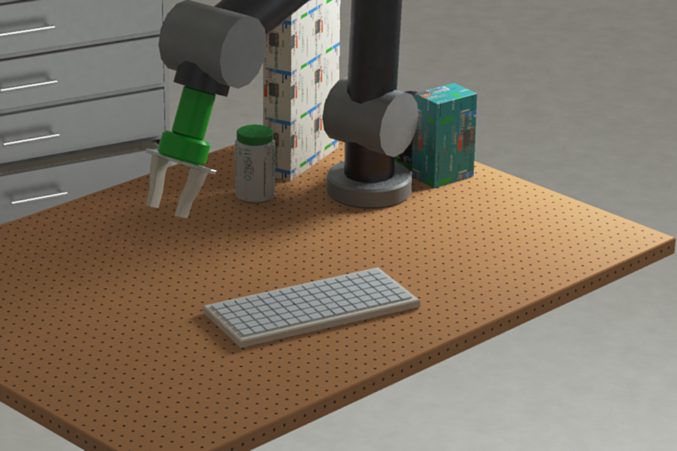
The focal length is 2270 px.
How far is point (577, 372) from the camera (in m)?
5.268
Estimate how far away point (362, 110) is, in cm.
371.7
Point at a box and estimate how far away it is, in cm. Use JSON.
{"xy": [444, 135], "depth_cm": 381.8}
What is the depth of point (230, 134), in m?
6.586
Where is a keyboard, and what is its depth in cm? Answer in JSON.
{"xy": [310, 307], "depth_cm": 339.1}
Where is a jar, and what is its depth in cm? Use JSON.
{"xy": [254, 163], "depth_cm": 374.2}
